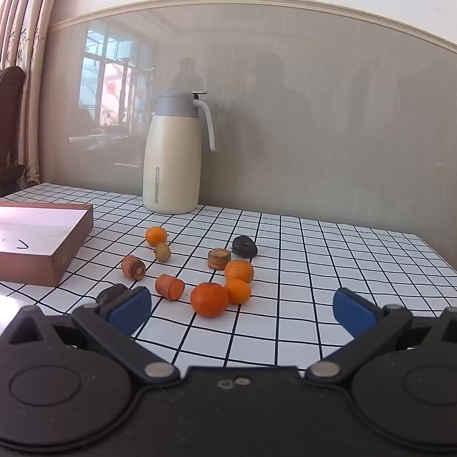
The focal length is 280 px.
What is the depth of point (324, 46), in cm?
58.2
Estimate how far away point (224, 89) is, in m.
0.650
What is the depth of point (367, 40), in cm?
55.8
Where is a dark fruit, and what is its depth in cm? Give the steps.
Location: (242, 245)
Edges: (233, 241), (257, 253)
Span in pixels = √((257 − 233)² + (253 − 241)²) = 27 px
Physical span ≈ 4.4 cm
Depth = focal length × physical span / span in pixels = 280 × 4.4 / 27 = 45.6 cm
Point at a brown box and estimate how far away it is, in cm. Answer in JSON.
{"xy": [34, 241], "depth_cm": 39.5}
